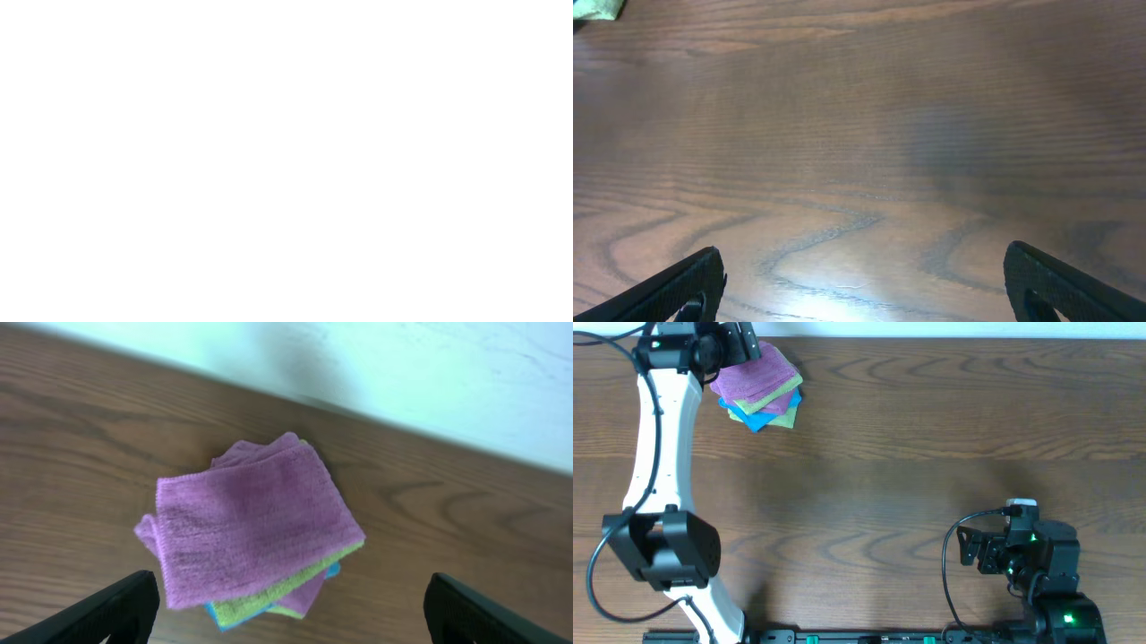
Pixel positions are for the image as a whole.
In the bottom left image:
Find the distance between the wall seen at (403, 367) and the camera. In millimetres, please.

369 millimetres or so.

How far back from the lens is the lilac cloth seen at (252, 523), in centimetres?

Maybe 24.1 centimetres.

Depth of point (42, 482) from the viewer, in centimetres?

About 31.1 centimetres.

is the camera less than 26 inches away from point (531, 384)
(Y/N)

Y.

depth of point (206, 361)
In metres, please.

Estimated at 0.386 metres.

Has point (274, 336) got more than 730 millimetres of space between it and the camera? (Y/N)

N.

